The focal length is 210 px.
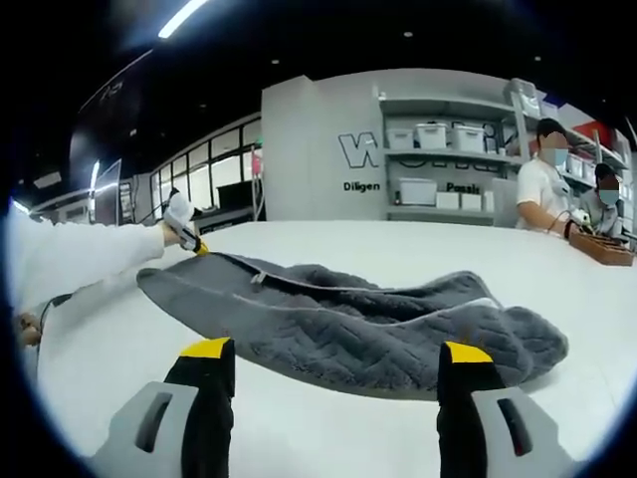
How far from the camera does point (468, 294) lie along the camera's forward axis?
0.251m

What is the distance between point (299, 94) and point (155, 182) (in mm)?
5826

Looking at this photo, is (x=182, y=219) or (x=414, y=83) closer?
(x=182, y=219)

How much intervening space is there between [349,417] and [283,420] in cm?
5.0

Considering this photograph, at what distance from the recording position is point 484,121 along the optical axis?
1.738 m

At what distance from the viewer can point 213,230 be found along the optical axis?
7.519ft

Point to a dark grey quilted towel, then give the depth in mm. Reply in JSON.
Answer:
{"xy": [348, 324], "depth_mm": 205}

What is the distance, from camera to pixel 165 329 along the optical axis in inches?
8.40

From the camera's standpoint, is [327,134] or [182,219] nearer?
[182,219]

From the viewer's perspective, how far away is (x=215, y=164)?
153.20 inches

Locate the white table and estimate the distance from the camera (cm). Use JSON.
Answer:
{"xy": [328, 428], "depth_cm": 11.0}

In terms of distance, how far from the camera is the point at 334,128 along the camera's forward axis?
7.992 feet

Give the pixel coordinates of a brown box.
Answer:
[602,247]

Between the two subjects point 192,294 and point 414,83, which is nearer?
point 192,294

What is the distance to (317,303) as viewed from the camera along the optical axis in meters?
0.268

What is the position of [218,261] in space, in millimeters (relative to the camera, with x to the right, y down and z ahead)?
(-272, 31, 459)

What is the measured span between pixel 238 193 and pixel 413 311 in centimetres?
407.4

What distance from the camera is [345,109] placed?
2.313m

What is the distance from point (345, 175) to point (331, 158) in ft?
0.966

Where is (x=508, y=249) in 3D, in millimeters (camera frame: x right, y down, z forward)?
(500, 2, 439)
